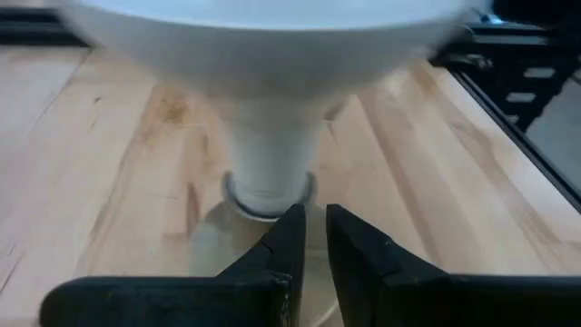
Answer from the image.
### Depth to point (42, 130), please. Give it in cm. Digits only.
25.5

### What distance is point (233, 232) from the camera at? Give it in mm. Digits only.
199

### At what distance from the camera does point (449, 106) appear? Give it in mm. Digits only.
323

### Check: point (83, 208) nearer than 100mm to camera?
no

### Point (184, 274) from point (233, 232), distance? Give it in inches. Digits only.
1.6

